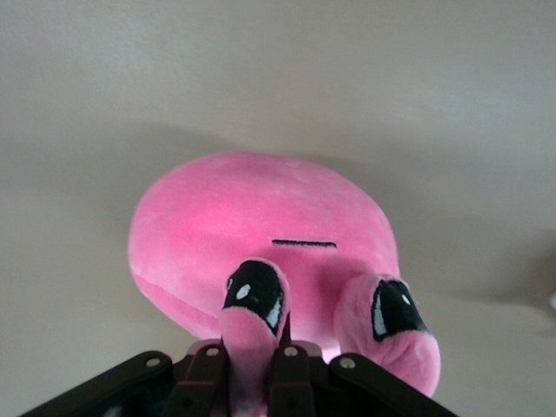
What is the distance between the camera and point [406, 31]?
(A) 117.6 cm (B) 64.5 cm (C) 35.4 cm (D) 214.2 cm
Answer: C
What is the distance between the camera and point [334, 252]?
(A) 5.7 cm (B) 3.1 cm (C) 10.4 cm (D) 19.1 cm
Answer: D
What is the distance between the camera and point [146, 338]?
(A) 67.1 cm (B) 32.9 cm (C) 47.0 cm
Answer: C
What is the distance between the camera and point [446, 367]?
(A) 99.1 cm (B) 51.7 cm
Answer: B
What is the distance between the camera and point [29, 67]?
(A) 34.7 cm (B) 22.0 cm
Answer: A
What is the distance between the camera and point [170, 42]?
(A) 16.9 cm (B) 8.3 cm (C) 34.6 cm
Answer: C
